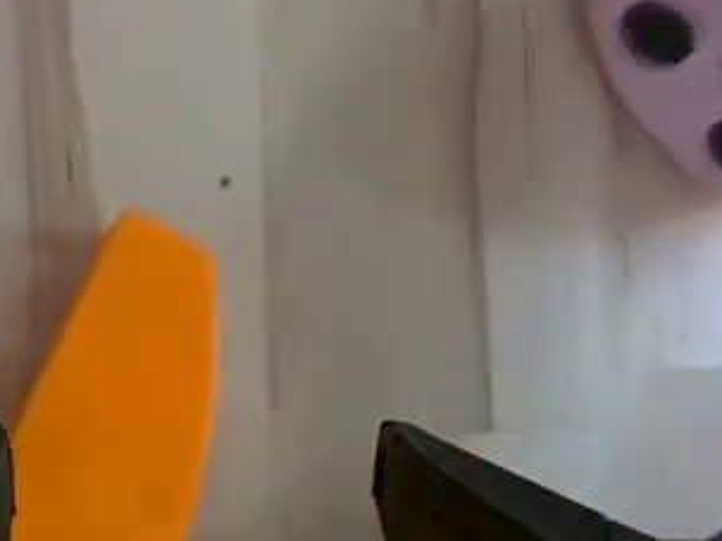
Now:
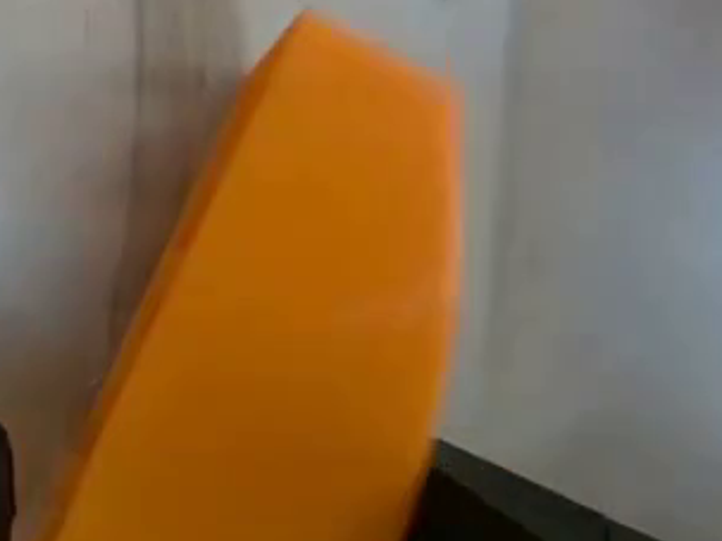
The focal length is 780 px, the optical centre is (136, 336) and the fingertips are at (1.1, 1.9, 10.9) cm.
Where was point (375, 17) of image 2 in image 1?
[180, 201]
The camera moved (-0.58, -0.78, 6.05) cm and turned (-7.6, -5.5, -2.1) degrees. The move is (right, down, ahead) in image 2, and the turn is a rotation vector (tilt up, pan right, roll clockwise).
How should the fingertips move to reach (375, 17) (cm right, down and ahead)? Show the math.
Same point in image 1: (180, 201)
Lens distortion: small
Corrected for the turn = (180, 201) rotated by (7.6, 5.5, 2.1) degrees = (266, 92)
Shift in x = 266 - 375 = -109 px
Pixels from centre = 266 - 136 = 130 px
Depth = (focal length * move right - pixels from centre * move ahead) / shift = (780 * (-0.58) - 130 * 6.05) / (-109) = (-452.4 - 786.5) / (-109) = -1238.9 / (-109) = 11.4 cm
Right of the camera = (x - centre x) * depth / focal length = (375 - 136) * 11.4 / 780 = 3.5 cm
Down from the camera = (y - centre y) * depth / focal length = (17 - 336) * 11.4 / 780 = -4.7 cm
From the fingertips = (right, down, depth) - fingertips = (3.5, -4.7, 11.4) - (1.1, 1.9, 10.9) = (2.4, -6.6, 0.5) cm
Would closing now pinch that exact spot? no
